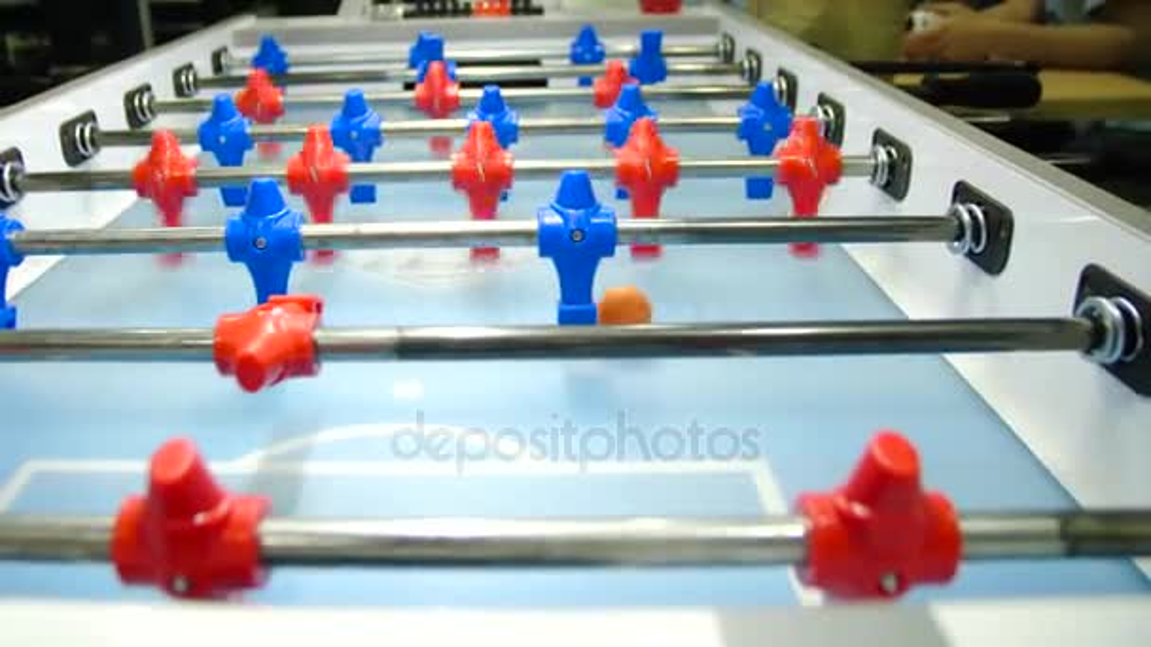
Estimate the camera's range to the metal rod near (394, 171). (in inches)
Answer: ~41.9 inches
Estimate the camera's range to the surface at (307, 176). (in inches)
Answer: ~41.5 inches
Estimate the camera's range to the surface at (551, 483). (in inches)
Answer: ~32.0 inches
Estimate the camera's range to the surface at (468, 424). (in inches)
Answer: ~34.4 inches
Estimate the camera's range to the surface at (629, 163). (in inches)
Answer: ~41.9 inches
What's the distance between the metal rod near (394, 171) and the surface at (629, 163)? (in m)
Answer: ~0.186 metres
